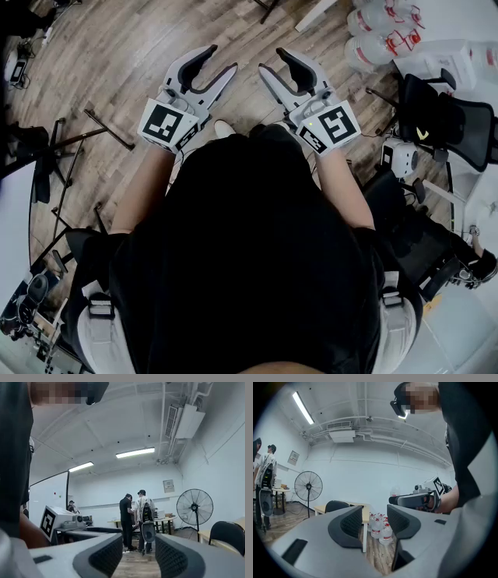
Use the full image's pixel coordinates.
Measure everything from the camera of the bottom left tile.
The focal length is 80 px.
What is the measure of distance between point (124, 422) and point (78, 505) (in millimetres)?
4787

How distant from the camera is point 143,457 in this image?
3778 millimetres

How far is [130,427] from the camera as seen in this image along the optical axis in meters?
2.551

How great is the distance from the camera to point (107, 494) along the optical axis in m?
4.336

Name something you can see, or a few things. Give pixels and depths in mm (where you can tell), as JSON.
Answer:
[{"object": "black chair", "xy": [229, 535]}, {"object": "fan", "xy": [195, 508], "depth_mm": 1283}]

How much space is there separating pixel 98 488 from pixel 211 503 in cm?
467.2

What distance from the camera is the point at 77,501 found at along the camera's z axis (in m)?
4.859

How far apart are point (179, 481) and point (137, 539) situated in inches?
127.43

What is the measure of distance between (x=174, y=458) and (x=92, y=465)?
13.199ft

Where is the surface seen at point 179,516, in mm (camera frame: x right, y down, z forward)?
(1287, 804, 1521)

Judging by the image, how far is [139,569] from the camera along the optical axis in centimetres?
103.7

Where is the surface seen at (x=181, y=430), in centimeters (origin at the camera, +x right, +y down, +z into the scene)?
(143.7, -136.5, 176.1)

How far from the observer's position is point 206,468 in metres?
1.648

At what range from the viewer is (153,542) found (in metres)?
2.149

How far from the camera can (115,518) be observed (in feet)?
12.948

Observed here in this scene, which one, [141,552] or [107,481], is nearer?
[141,552]

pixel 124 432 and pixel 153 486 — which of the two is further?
pixel 153 486

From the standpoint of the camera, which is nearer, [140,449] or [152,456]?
[140,449]
